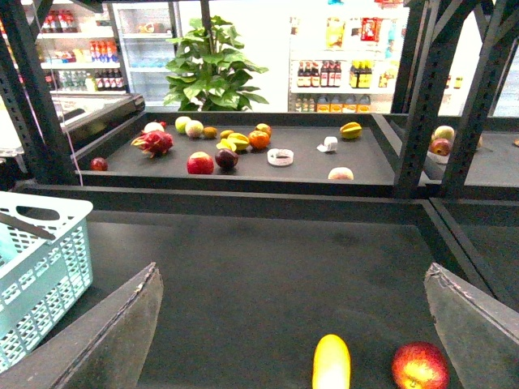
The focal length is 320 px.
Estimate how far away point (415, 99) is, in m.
0.753
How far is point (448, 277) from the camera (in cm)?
8.8
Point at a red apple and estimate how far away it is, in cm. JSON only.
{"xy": [419, 367], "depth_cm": 46.7}
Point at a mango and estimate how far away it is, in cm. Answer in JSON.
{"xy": [332, 363], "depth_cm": 47.8}
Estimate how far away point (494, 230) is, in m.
0.841
